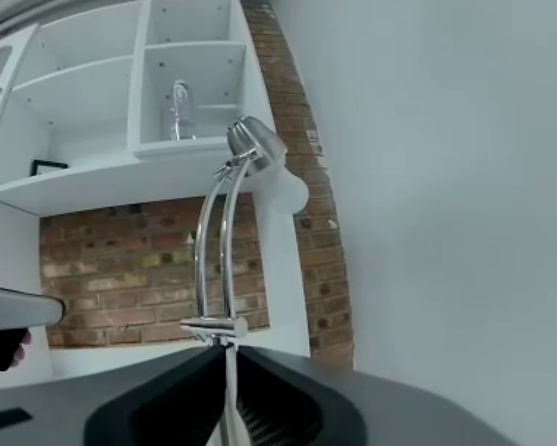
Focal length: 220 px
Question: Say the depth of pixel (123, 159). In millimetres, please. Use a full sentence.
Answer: The depth of pixel (123, 159) is 358 mm.

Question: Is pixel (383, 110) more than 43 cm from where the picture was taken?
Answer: Yes

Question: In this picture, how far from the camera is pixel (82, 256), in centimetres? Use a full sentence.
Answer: Pixel (82, 256) is at a depth of 52.3 cm.

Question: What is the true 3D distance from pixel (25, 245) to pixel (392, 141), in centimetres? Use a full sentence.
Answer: Between pixel (25, 245) and pixel (392, 141), the distance is 102.7 cm.

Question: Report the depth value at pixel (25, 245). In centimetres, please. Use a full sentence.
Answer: Pixel (25, 245) lies at roughly 36.1 cm from the camera.

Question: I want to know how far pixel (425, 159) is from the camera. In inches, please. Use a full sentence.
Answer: The camera sees pixel (425, 159) at a depth of 18.5 in.

